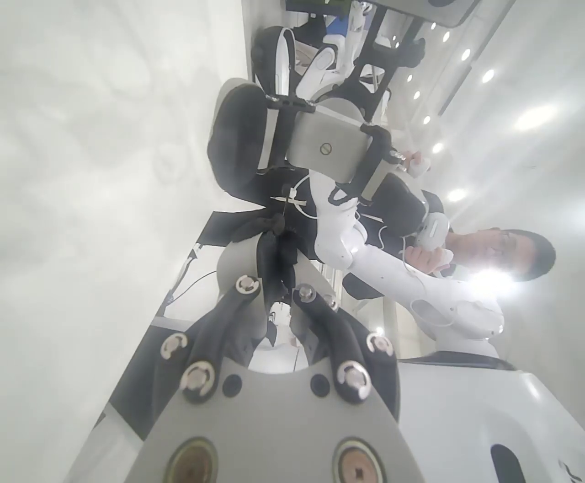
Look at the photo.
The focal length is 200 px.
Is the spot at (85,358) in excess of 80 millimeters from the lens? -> yes
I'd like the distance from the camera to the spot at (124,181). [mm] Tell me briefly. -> Depth: 206 millimeters.
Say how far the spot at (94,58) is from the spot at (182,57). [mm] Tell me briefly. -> Somewhere around 119 millimeters.
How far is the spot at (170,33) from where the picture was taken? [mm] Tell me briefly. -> 223 millimeters from the camera.
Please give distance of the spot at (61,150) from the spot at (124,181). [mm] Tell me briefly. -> About 56 millimeters.
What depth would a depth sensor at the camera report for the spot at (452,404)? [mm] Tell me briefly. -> Its depth is about 286 millimeters.
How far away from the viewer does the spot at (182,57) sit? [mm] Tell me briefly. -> 246 millimeters.
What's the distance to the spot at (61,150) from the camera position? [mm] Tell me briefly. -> Maybe 151 millimeters.
